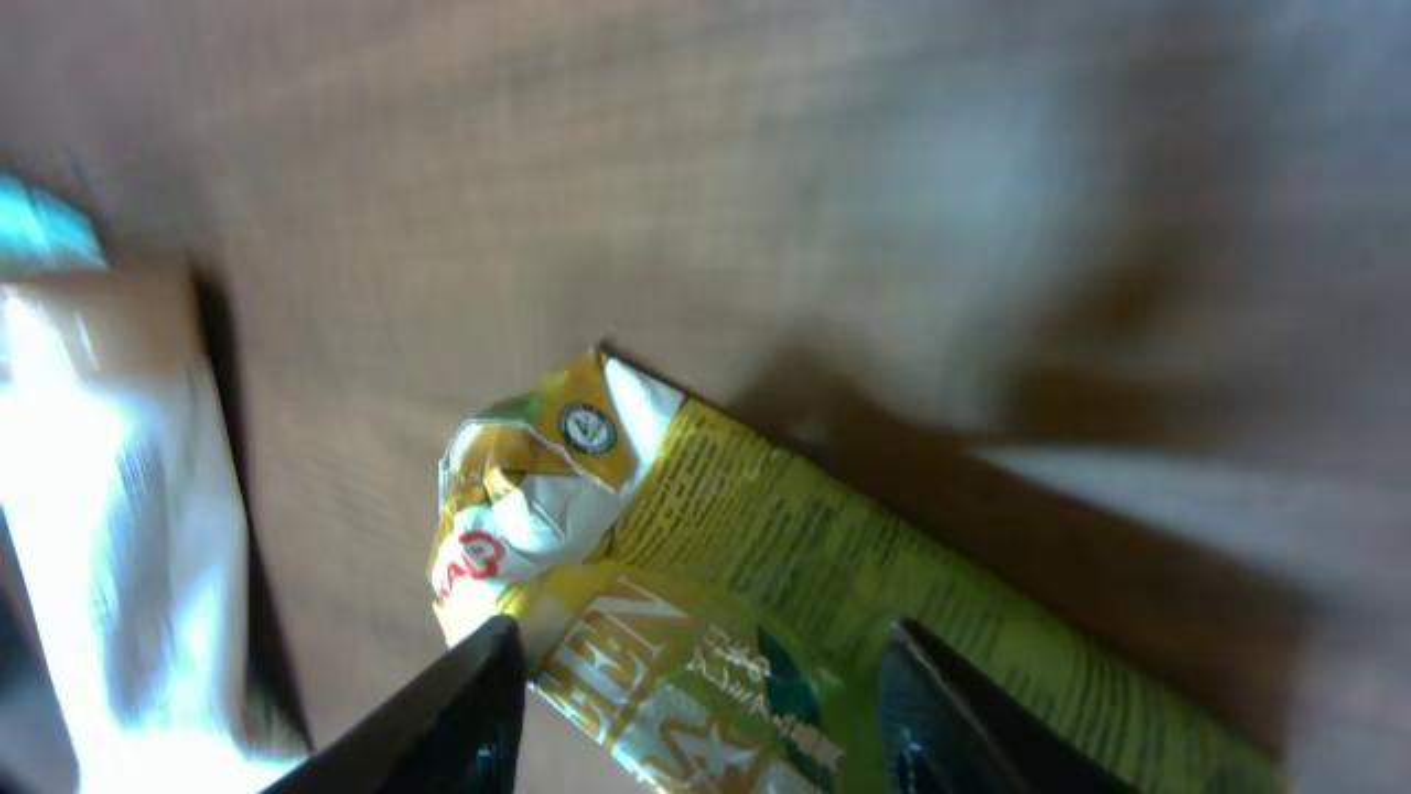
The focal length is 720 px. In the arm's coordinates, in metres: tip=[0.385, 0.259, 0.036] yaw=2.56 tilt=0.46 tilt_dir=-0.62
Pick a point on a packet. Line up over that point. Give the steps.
Packet: at (708, 581)
Spot straight below the gripper: (715, 630)
Offset right in the picture ≈ -0.005 m
Offset up in the picture ≈ 0.000 m
Picture right, in the arm's axes = (cos(yaw), sin(yaw)) = (cos(2.56), sin(2.56)) = (-0.836, 0.549)
Picture up, in the arm's axes = (-sin(yaw), cos(yaw)) = (-0.549, -0.836)
Move = offset right * picture right + offset up * picture up = -0.005 * (-0.836, 0.549) + 0.000 * (-0.549, -0.836) = (0.004, -0.003) m
Target = tip + move = (0.385, 0.259) + (0.004, -0.003) = (0.389, 0.256) m
Length of the move = sqrt(0.004^2 + (-0.003)^2) = 0.005 m
Lined up already (within 0.02 m)? 0.005 < 0.02, so yes
